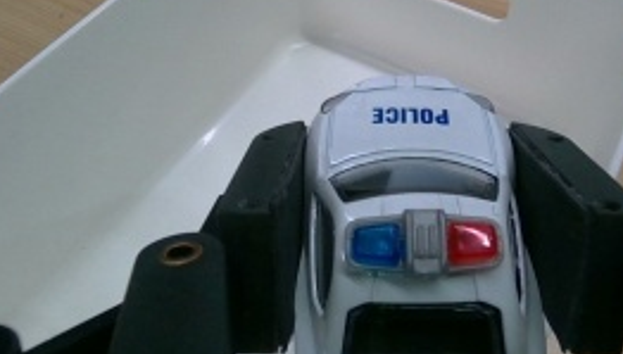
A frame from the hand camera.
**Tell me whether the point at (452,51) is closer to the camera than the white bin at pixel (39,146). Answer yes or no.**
No.

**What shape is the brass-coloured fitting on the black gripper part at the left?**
It is a round ring with a hole in the middle.

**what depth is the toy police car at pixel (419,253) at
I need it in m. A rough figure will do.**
The camera is 0.08 m from the toy police car at pixel (419,253).

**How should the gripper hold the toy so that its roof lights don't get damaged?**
Grip it gently by its sides and keep pressure off the plastic lights on top.

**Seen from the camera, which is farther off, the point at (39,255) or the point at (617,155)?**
The point at (39,255) is deeper.

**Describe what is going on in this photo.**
A black two-fingered gripper has its jaws on either side of a white toy police car with a blue and a red light on its roof. Behind it is a white bin, and a wood-coloured surface shows at the corners of the view.

